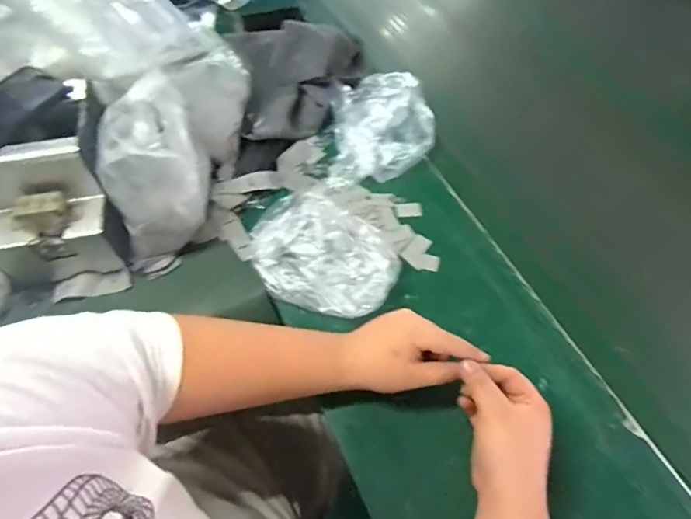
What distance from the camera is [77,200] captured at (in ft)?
1.720

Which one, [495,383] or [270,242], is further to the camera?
[270,242]

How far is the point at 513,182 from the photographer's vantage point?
4.835ft

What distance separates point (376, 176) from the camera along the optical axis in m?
0.644

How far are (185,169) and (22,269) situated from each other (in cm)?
21.9

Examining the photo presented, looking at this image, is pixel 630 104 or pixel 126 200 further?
pixel 630 104

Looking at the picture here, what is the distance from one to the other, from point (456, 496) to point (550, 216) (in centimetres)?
115.3

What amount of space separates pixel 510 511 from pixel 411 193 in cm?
40.6

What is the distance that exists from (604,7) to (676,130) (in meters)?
0.381

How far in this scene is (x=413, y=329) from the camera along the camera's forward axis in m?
0.439

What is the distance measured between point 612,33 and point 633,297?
711 mm

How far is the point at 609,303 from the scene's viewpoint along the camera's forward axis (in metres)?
1.310

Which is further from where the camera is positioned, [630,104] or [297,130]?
[630,104]

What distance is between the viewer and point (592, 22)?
1254mm

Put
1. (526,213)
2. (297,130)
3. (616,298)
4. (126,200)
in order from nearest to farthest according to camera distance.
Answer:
1. (126,200)
2. (297,130)
3. (616,298)
4. (526,213)

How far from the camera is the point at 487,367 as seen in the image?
1.453ft

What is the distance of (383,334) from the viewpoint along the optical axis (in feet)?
1.500

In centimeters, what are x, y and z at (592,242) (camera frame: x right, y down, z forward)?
(72.2, -5.1, 134.0)

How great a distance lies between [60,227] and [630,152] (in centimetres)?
134.7

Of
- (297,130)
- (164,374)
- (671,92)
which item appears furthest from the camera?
(671,92)

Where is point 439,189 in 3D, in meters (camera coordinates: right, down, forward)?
(0.134, -0.099, 0.652)

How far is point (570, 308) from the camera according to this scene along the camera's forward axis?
1.377 meters

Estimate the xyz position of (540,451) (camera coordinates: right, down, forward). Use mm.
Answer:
(173, 169, 406)
